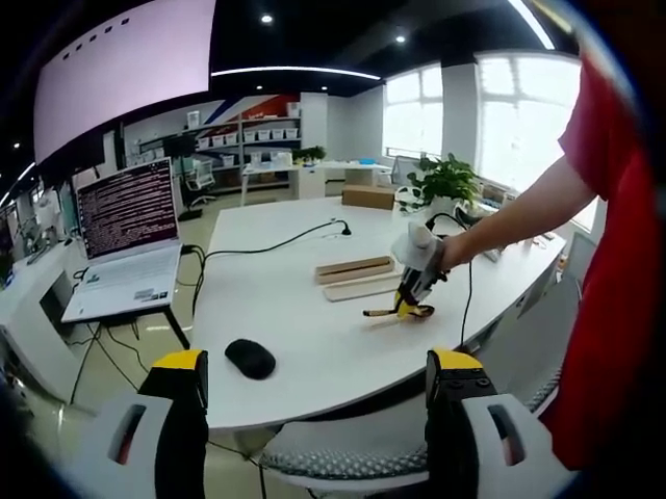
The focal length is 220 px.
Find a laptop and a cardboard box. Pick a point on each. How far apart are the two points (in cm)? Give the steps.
Laptop: pixel (149, 248), depth ≈ 48.8 cm
Cardboard box: pixel (364, 197), depth ≈ 118.2 cm
Difference in the image plane ≈ 78.5 cm
Depth difference = 118.2 − 48.8 = 69.4 cm
Distance = √(difference in the image plane² + depth difference²) = √(78.5² + 69.4²) = 104.8 cm
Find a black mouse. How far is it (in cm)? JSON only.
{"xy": [248, 356], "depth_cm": 33.9}
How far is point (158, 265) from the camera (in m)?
0.44
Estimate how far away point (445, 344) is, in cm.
38.9
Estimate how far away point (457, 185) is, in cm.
99.0
